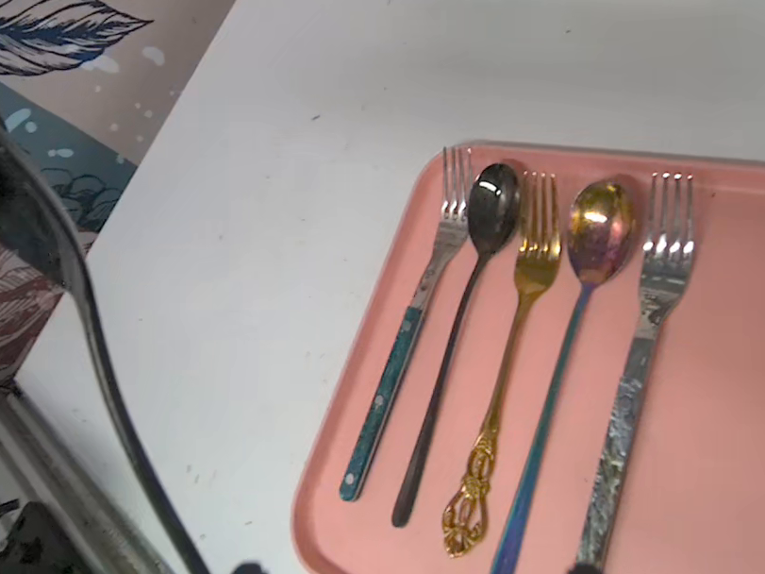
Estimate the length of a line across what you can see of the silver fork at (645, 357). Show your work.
Actual size ≈ 18.8 cm
Opposite edges: (607, 551), (681, 175)
Apparent size = √((681 - 607)² + (551 - 175)²) = 383 px
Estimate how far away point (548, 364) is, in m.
0.35
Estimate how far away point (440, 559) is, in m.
0.34
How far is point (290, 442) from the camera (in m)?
0.42
